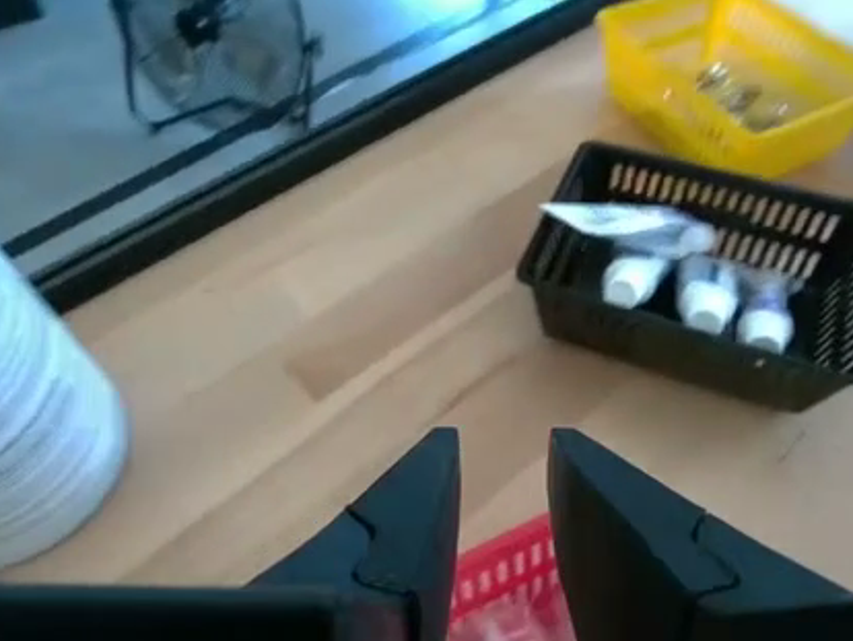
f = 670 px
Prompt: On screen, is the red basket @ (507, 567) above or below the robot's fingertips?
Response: Below

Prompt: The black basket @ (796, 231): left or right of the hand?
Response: right

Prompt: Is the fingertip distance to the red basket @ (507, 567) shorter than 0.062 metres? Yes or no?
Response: No

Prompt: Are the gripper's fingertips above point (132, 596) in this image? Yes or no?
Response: Yes

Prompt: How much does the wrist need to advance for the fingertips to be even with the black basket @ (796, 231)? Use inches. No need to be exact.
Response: 10

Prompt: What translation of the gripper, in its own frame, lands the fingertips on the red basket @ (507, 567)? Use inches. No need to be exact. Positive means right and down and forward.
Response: [1, 4, 4]

